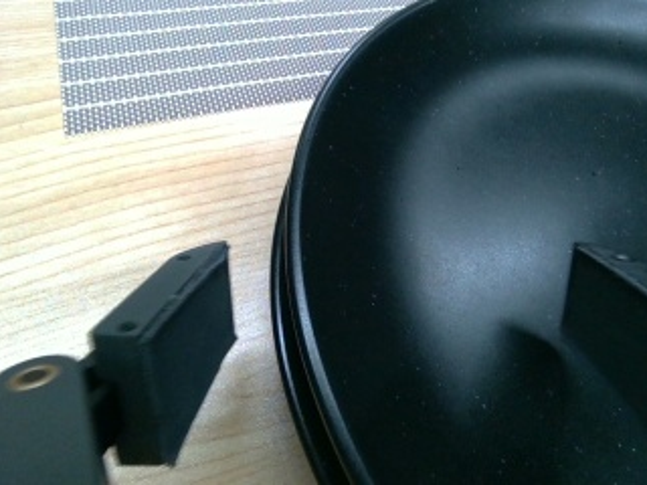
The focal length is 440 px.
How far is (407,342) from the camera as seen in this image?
0.11m

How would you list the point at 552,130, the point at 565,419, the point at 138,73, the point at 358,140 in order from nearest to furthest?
the point at 565,419 < the point at 358,140 < the point at 552,130 < the point at 138,73

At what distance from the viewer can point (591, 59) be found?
151 millimetres

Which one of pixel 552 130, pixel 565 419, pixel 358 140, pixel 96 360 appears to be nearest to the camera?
pixel 96 360

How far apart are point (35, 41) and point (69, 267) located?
4.07 inches

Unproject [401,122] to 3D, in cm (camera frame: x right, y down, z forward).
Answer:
(2.3, -3.6, 12.9)

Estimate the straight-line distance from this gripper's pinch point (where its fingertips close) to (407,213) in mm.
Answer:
19

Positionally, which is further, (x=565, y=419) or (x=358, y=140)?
(x=358, y=140)

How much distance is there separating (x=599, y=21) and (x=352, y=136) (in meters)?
0.11

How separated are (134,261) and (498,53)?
136mm

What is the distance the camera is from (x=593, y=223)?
0.13m

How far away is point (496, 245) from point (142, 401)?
9.9 cm

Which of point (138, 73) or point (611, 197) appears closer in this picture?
point (611, 197)

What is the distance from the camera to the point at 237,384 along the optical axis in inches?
4.80

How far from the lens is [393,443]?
0.304ft

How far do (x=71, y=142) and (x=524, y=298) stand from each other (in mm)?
154

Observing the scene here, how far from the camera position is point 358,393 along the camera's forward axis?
97 millimetres

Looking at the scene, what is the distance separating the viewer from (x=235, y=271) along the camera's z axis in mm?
138

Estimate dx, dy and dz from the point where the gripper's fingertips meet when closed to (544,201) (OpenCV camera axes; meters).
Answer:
(0.051, -0.021, 0.021)

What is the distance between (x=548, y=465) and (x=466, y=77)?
115 millimetres

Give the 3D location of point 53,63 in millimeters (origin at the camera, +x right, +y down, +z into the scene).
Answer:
(-102, -68, 174)

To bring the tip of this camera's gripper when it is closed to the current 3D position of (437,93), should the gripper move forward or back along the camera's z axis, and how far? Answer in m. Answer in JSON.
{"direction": "forward", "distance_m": 0.025}

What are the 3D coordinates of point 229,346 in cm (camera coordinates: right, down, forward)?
(-2.0, 2.2, 9.5)

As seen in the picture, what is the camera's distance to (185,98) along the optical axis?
171 mm

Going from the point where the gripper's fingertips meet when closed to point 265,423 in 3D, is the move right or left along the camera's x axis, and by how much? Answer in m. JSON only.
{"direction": "left", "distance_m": 0.034}

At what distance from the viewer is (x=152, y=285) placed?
78 millimetres

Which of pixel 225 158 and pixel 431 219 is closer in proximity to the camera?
pixel 431 219
